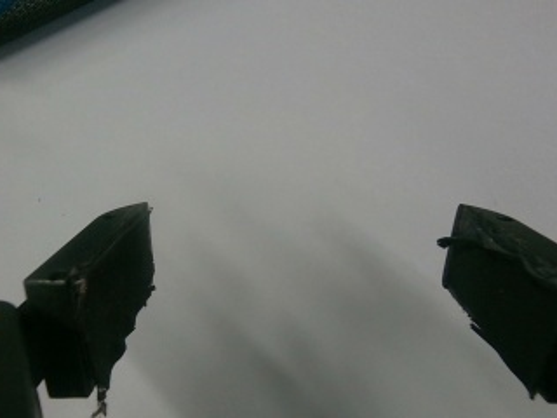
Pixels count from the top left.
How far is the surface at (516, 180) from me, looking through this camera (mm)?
About 222mm.
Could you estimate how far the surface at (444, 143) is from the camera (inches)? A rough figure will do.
About 9in.
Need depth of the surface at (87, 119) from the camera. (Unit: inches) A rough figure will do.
About 9in.
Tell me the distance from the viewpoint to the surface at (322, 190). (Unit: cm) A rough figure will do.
About 21cm.
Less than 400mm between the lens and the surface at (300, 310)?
Yep.
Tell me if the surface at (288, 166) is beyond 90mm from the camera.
Yep.
